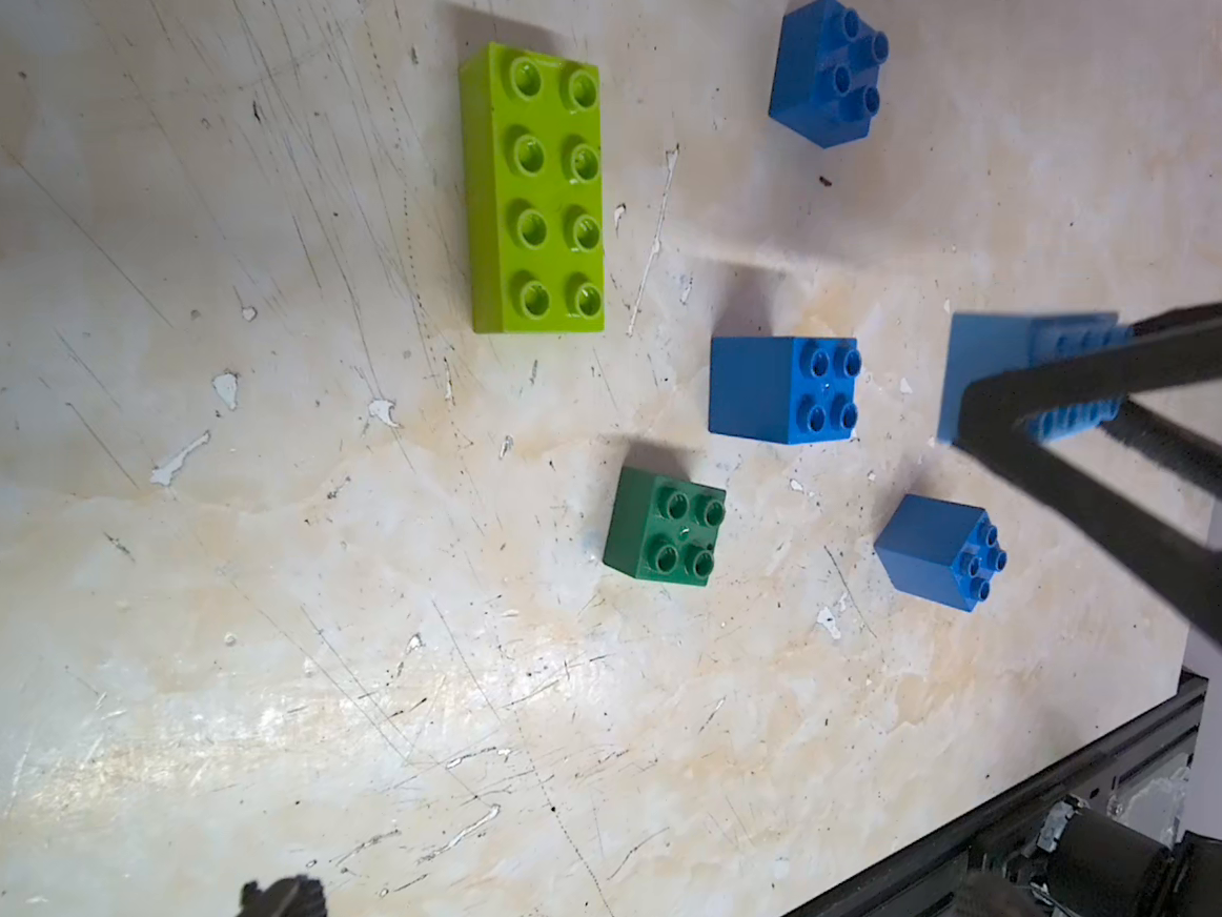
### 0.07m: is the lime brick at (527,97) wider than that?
No.

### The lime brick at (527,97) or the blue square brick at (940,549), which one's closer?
The nearer one is the lime brick.

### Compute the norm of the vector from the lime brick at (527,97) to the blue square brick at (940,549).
I get 232mm.

